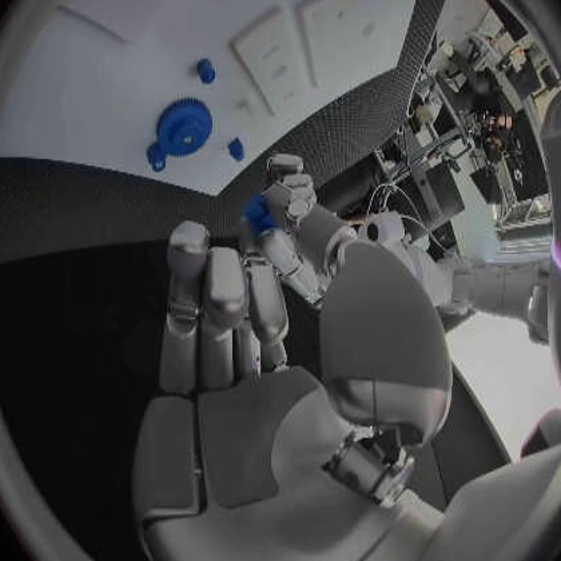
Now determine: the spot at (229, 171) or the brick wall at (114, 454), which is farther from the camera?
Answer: No brick wall in view, so I can't say.
